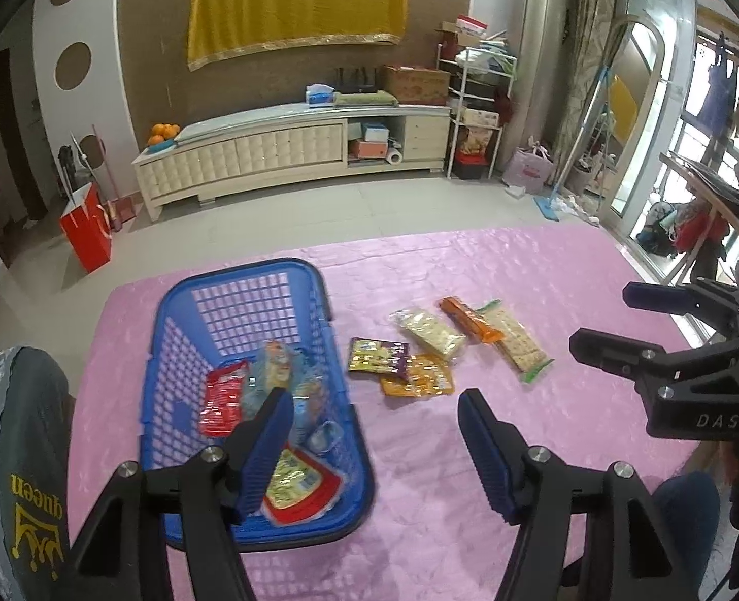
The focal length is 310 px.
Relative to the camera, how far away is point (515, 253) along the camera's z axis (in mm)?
541

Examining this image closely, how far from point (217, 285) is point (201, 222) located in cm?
128.7

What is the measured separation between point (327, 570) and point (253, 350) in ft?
0.910

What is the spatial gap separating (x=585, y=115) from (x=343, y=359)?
2085 millimetres

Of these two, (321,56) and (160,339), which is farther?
(321,56)

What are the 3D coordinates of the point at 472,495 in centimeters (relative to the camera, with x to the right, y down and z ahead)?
(10.9, 20.4, 26.8)

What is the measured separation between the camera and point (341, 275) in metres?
0.485

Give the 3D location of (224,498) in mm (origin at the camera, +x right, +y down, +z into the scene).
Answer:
(-36, 49, 59)

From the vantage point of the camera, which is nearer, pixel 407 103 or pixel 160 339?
pixel 160 339

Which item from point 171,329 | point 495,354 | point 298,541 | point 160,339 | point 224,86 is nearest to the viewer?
point 298,541

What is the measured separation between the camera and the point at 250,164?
4.511 feet

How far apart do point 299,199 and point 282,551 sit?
1.475 meters

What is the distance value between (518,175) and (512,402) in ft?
5.516

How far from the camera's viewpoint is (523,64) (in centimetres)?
123.3

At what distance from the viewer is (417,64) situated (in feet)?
4.800

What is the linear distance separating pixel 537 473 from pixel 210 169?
5.461ft

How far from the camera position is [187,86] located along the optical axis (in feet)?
3.938

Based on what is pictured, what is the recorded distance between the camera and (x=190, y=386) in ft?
0.947

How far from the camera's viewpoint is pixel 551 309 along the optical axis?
451 millimetres

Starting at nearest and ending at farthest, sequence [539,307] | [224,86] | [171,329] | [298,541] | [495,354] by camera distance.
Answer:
[298,541]
[171,329]
[495,354]
[539,307]
[224,86]

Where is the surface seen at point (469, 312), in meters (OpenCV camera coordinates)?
(0.134, 0.016, 0.404)

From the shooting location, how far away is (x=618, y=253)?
0.587 metres

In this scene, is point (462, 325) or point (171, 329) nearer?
point (171, 329)
